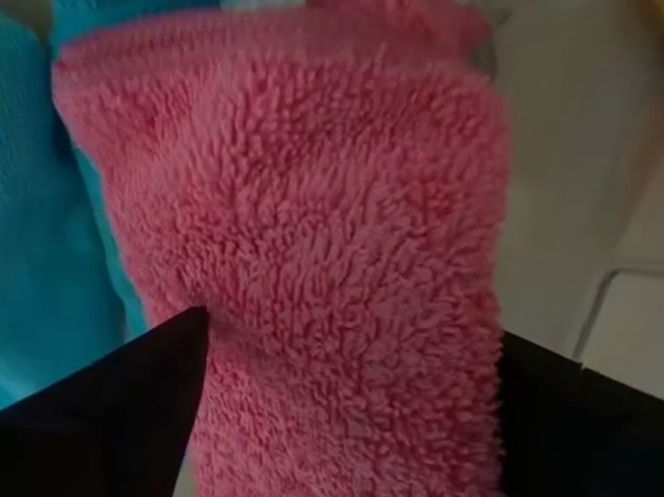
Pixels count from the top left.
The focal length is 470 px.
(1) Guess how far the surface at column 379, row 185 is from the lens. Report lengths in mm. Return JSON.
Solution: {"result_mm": 79}
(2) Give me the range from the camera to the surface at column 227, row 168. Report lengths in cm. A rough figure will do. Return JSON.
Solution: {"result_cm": 9}
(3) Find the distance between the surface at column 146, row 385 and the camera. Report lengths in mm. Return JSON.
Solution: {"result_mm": 66}
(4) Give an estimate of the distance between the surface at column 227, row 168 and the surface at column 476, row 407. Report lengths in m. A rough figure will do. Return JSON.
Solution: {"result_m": 0.06}
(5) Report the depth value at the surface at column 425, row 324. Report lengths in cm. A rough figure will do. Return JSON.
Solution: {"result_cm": 8}
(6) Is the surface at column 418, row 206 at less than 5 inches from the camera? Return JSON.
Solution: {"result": true}
